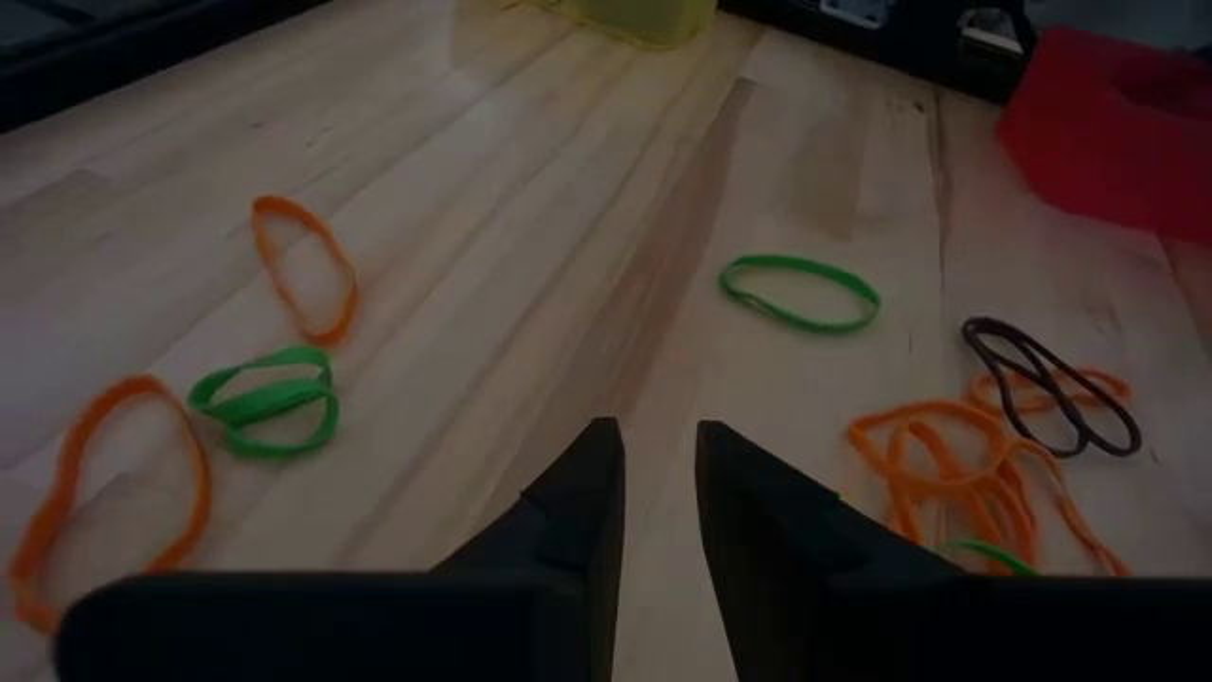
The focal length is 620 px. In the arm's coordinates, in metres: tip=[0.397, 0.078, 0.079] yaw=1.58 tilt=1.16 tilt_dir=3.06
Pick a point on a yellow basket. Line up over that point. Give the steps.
Yellow basket: at (650, 31)
Going straight down, the gripper lands at: (592, 624)
Error right in the image ≈ 0.024 m
Error up in the image ≈ 0.376 m
Image right, in the arm's axes = (cos(yaw), sin(yaw)) = (cos(1.58), sin(1.58)) = (-0.009, 1.000)
Image up, in the arm's axes = (-sin(yaw), cos(yaw)) = (-1.000, -0.009)
Move = error right × image right + error up × image up = 0.024 × (-0.009, 1.000) + 0.376 × (-1.000, -0.009) = (-0.376, 0.021) m
Goal = tip + move = (0.397, 0.078) + (-0.376, 0.021) = (0.021, 0.099) m
Length of the move = √((-0.376)² + 0.021²) = 0.377 m
Lined up to begin with (within 0.02 m)? 0.377 ≥ 0.02, so no
